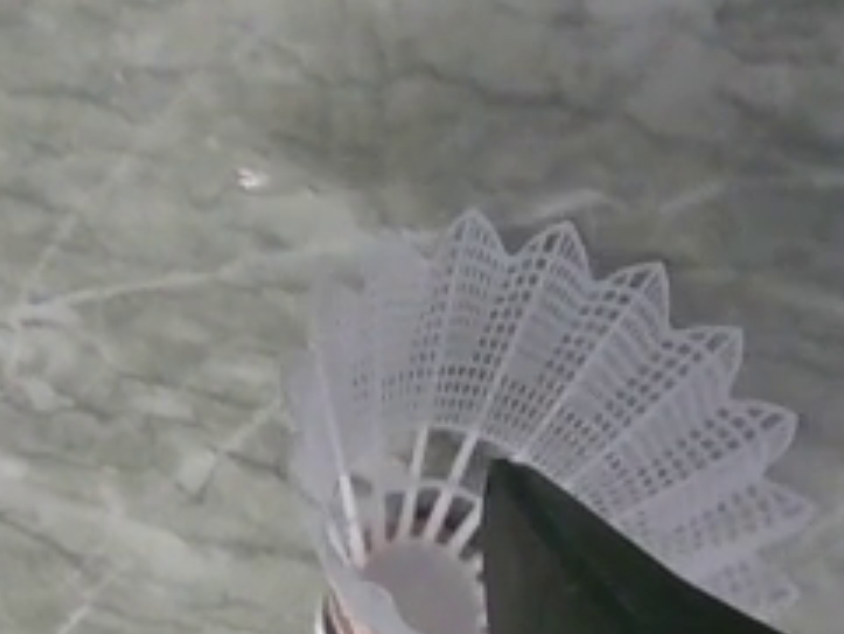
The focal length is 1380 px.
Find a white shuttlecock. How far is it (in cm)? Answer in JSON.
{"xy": [460, 355], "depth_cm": 19.3}
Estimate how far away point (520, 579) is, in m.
0.12
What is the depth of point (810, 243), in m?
0.17
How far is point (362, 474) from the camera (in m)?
0.21
